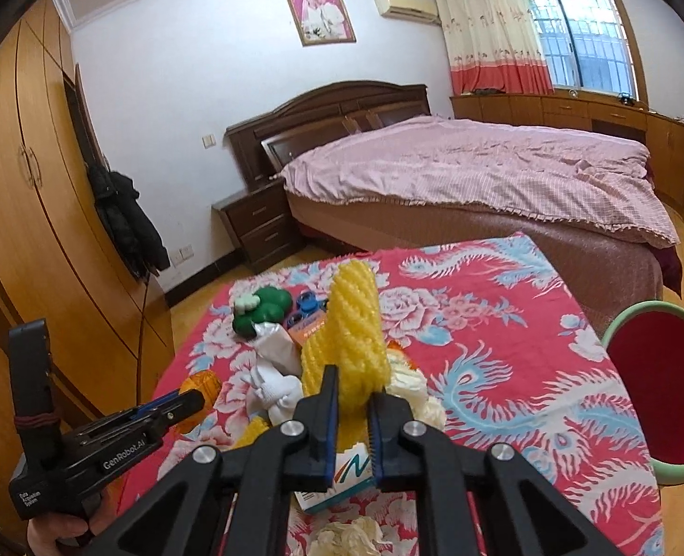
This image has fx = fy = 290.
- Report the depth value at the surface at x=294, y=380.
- 25.0 centimeters
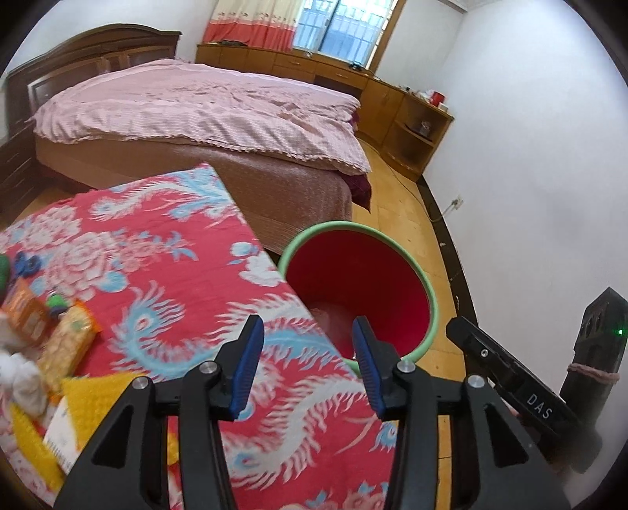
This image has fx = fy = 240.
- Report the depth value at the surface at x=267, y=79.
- 152.8 centimeters
